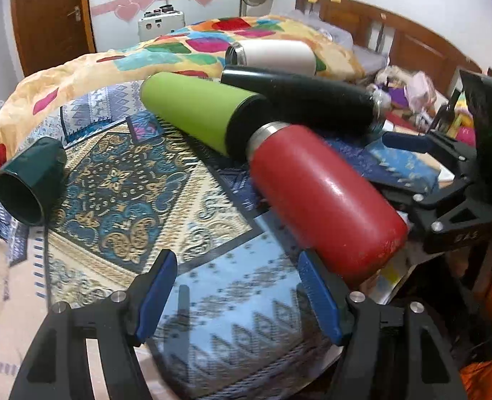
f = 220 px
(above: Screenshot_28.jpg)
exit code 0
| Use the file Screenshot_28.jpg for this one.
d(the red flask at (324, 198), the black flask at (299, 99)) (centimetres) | 16 |
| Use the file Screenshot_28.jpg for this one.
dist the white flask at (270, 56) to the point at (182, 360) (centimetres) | 36 |
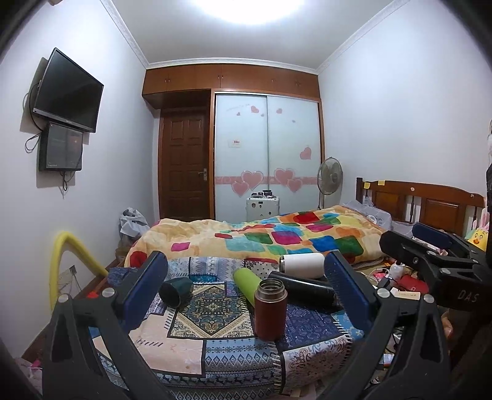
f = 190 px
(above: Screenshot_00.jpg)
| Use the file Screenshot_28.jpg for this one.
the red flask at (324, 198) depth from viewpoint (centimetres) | 12 |
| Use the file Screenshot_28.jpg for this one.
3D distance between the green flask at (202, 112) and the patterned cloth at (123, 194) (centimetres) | 10 |
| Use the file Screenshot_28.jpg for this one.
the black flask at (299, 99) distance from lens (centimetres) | 22 |
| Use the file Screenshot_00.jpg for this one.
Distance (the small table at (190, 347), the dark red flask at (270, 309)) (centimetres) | 18 |
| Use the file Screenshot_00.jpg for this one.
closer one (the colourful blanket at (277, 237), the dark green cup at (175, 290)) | dark green cup |
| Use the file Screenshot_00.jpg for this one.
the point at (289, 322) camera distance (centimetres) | 34 |
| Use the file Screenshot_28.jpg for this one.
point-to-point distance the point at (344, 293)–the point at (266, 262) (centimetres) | 7 |
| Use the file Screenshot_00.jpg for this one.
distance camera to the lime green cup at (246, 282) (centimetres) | 45 |
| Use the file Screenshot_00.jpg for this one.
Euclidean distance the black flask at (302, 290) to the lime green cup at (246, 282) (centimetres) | 14 |
